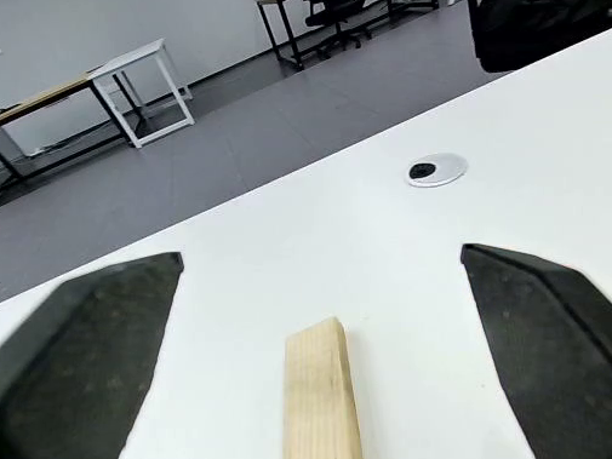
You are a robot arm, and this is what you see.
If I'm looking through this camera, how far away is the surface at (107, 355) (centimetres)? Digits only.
6.5
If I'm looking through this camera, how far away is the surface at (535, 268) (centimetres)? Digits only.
7.1
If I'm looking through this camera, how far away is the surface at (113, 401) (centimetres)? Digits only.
6.5
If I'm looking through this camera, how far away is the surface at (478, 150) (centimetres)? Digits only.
40.9
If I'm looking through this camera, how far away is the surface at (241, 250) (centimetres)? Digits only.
39.5
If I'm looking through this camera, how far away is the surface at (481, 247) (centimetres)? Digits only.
9.2
